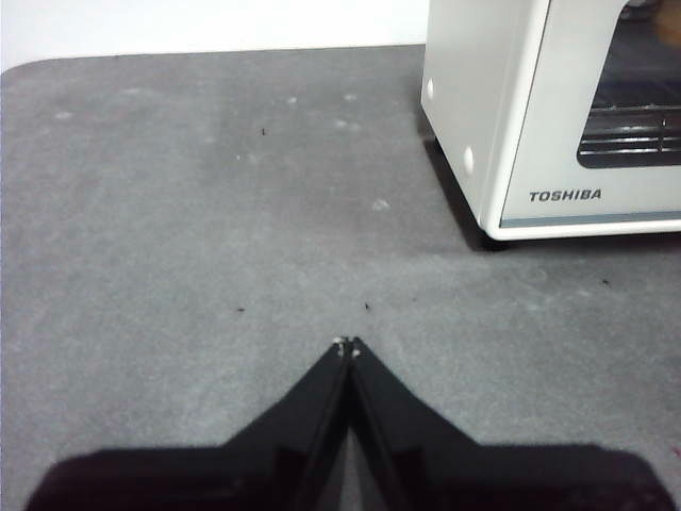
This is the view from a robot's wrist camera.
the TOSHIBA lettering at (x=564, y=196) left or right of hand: right
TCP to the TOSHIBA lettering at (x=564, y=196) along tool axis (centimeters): 16.1
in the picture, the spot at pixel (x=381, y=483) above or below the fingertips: below
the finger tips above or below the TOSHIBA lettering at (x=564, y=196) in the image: below
